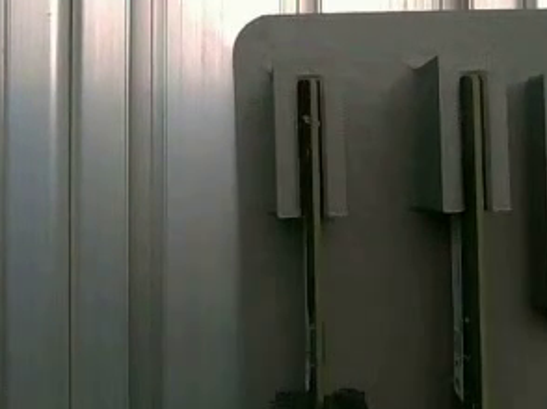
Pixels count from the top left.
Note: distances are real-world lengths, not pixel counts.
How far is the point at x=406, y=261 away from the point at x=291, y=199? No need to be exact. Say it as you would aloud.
thirty-eight millimetres

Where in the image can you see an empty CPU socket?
no empty CPU socket in view

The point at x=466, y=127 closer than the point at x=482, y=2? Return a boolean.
true

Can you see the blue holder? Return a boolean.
false

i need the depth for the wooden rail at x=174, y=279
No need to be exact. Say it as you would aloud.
not in this picture

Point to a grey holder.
x=387, y=328

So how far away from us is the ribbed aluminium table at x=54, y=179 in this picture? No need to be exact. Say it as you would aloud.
one hundred eighty-nine millimetres

